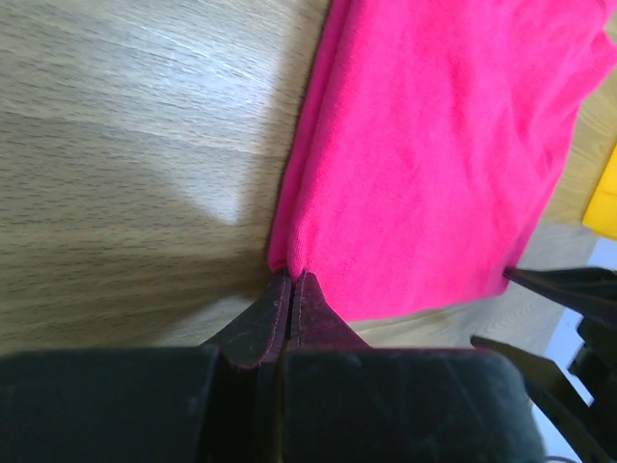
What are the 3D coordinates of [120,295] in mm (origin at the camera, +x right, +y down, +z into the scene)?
(-59, 18, 115)

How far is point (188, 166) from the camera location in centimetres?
11.5

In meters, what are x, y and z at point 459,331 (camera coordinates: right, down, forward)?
(0.134, 0.085, 0.339)

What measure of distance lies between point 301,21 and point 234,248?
80 millimetres

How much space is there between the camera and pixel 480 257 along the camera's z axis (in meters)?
0.269

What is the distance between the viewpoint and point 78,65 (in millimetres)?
88

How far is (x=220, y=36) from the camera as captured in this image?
107mm

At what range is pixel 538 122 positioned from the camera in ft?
0.846

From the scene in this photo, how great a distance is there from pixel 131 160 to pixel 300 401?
0.093 meters

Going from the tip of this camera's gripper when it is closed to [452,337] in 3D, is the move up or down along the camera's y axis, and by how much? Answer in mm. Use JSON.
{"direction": "down", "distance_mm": 72}

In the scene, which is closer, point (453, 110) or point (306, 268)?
point (306, 268)

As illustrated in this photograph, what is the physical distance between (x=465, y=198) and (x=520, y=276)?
0.362 ft

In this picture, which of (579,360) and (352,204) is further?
(579,360)

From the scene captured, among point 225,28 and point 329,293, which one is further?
point 329,293

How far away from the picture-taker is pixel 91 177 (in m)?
0.098

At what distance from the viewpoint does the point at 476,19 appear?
0.562 ft

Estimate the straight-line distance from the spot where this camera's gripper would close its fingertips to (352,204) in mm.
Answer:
39

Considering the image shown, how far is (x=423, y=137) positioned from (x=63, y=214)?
149 millimetres

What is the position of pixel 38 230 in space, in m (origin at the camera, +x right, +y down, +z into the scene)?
(-0.069, -0.002, 0.094)

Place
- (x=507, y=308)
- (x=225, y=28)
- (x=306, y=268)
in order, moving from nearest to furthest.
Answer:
(x=225, y=28) < (x=306, y=268) < (x=507, y=308)

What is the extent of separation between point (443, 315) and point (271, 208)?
212 millimetres

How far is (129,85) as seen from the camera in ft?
0.315

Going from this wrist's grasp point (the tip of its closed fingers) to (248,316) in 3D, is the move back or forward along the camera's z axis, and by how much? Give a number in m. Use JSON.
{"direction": "back", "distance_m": 0.054}

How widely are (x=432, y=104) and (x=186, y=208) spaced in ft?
0.400

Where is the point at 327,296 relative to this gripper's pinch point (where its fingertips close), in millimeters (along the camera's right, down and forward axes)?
(13, 10, 19)

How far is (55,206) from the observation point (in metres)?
0.095

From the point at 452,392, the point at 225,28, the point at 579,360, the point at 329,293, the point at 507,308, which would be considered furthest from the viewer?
the point at 507,308
